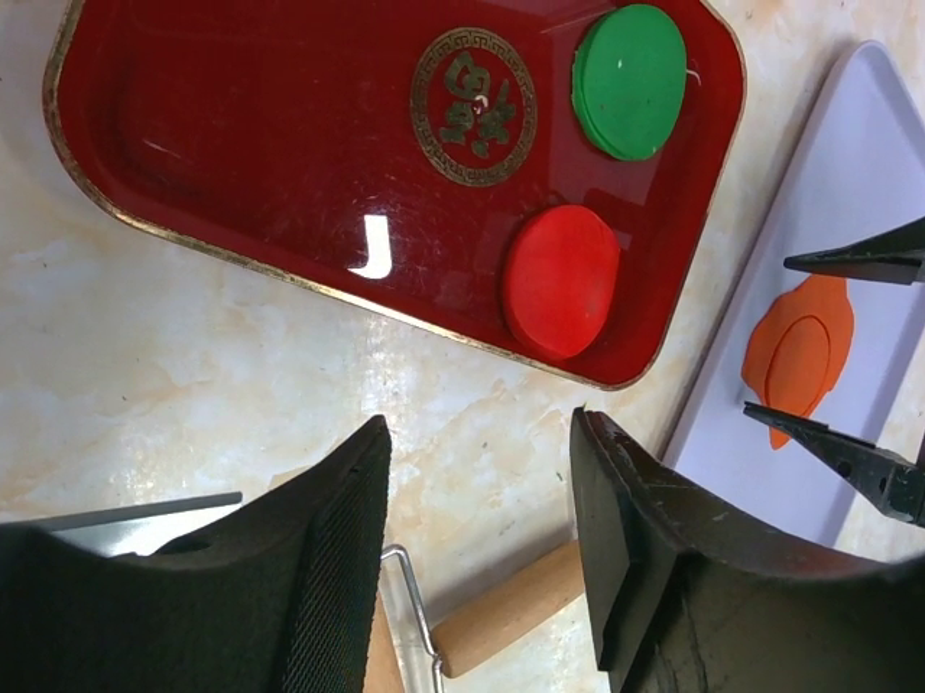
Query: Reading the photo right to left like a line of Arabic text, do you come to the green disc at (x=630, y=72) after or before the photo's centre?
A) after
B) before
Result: B)
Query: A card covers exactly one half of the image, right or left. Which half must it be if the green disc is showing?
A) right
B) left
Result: B)
